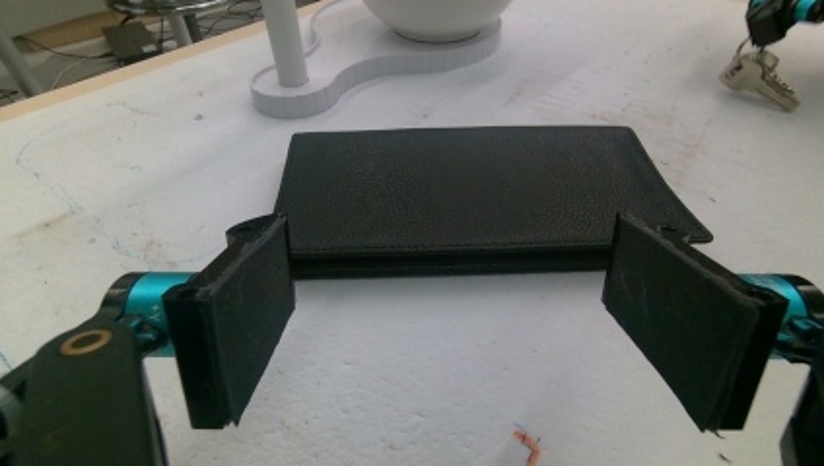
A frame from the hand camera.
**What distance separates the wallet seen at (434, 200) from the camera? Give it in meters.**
0.194

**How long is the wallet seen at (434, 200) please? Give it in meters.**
0.187

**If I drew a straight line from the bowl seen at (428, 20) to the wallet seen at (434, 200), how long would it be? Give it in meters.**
0.184

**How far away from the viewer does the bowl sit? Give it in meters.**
0.310

